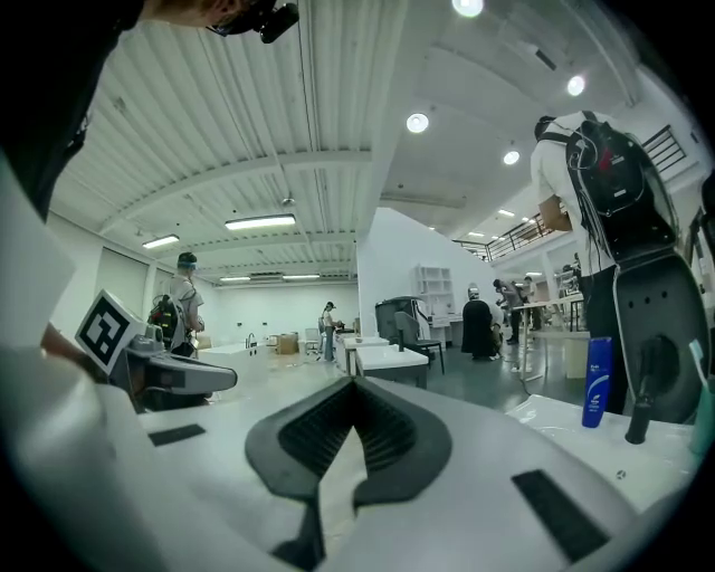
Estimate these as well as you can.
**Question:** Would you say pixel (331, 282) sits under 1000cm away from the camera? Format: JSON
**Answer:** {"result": true}

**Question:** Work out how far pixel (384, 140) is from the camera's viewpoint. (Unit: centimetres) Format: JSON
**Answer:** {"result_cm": 123.2}

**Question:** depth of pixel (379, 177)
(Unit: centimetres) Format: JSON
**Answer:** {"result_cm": 169.6}

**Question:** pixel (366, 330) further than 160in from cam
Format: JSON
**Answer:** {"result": false}

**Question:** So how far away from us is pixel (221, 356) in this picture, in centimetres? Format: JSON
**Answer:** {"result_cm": 212.4}

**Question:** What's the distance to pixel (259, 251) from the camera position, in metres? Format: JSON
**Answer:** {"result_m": 3.570}

